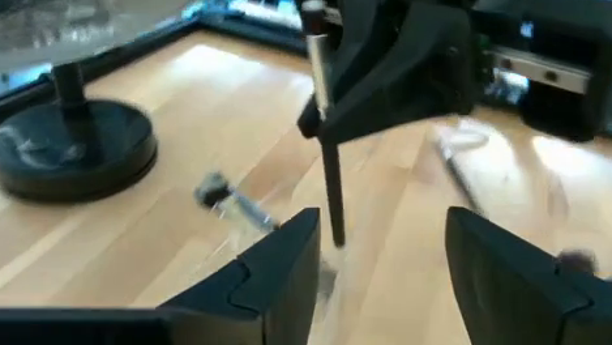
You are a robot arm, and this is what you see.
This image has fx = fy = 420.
### quick q: pixel [459, 22] under 73mm from the cam? Format: JSON
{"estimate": false}

### Give me the depth of pixel [390, 157]. I need it in mm. Format: JSON
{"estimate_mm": 457}

### How much distance lies between pixel [390, 157] and pixel [304, 96], point to point? I need it in mm. Format: JSON
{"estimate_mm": 160}

### Please report the distance between the lens and pixel [58, 178]. I need it in mm. Format: JSON
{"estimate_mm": 348}

